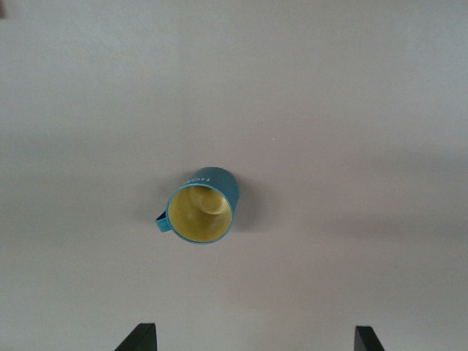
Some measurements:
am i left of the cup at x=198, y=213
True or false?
false
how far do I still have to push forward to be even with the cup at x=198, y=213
Estimated 34.3 centimeters.
